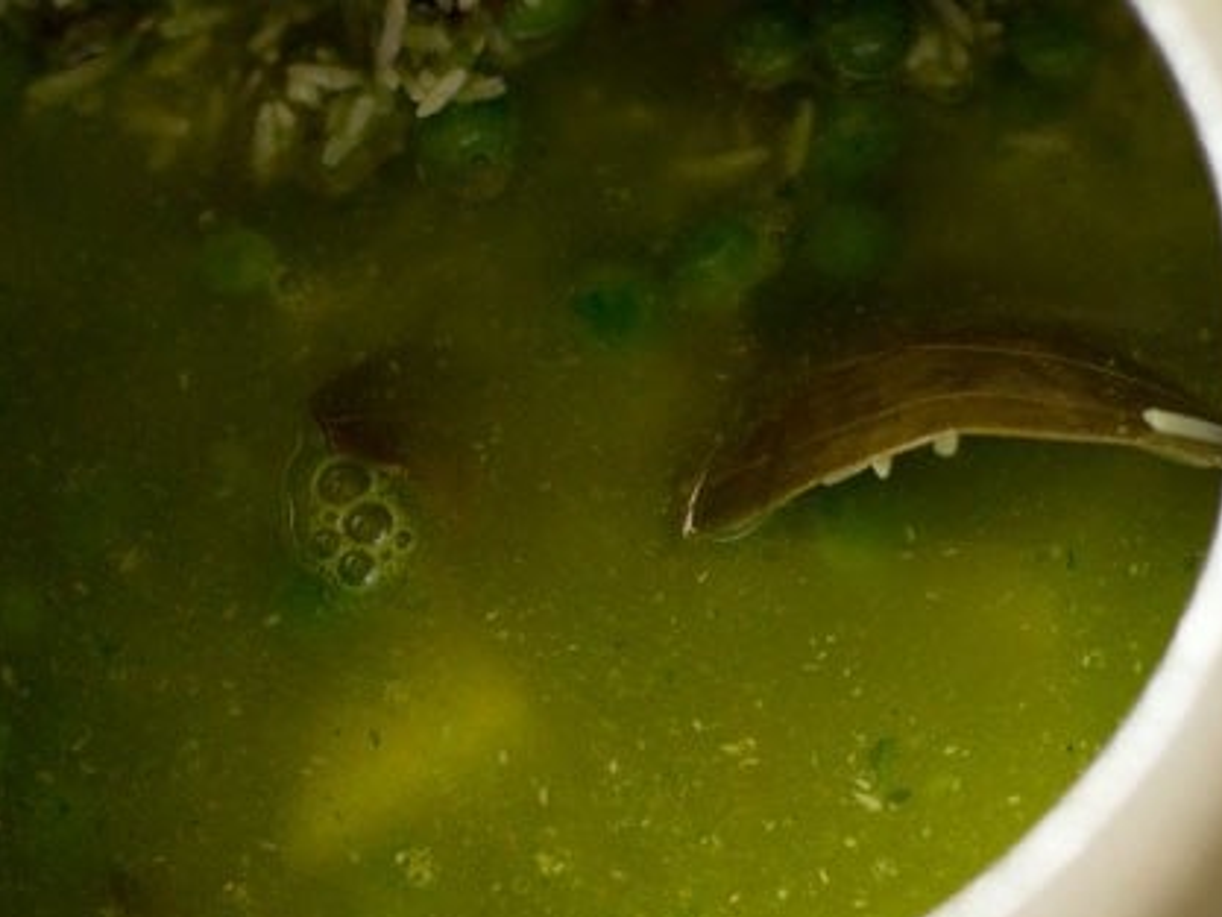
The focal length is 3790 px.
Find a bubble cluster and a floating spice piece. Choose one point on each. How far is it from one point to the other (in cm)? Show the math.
Bubble cluster: pixel (350, 522), depth ≈ 37.8 cm
Floating spice piece: pixel (936, 417), depth ≈ 36.3 cm
Offset across the image ≈ 5.7 cm
Depth offset = 37.8 - 36.3 = 1.5 cm
Straight-line distance = sqrt(offset across the image^2 + depth offset^2) = sqrt(5.7^2 + 1.5^2) = 5.9 cm
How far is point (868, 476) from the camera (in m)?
0.38
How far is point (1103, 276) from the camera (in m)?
0.38
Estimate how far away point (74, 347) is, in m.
0.38
